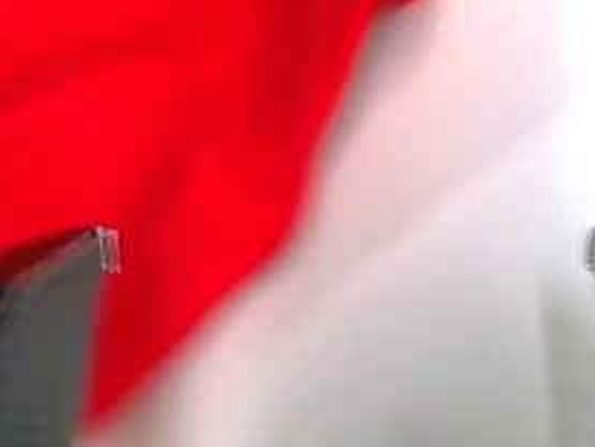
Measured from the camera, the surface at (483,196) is 13.5 centimetres away.
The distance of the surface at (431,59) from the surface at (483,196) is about 2.7 centimetres.
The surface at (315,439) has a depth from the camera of 13.5 centimetres.
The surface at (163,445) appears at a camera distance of 14.3 centimetres.
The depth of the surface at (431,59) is 14.5 centimetres.
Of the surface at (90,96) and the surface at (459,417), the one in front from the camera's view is the surface at (459,417).
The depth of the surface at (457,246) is 13.4 centimetres.
